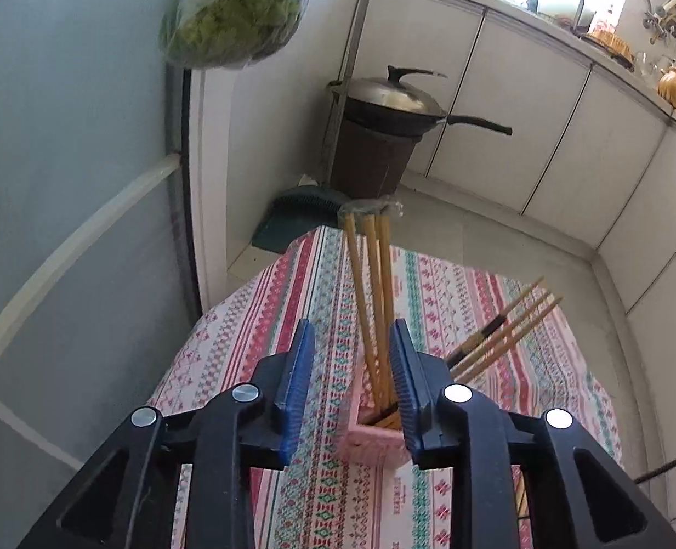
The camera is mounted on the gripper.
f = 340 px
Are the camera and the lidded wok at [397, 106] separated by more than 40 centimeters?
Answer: Yes
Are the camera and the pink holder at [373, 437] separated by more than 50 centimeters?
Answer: No
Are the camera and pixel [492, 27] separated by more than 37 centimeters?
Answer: Yes
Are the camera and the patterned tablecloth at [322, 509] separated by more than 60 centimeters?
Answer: No
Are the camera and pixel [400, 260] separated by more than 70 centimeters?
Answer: No
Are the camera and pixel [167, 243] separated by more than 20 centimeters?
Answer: Yes
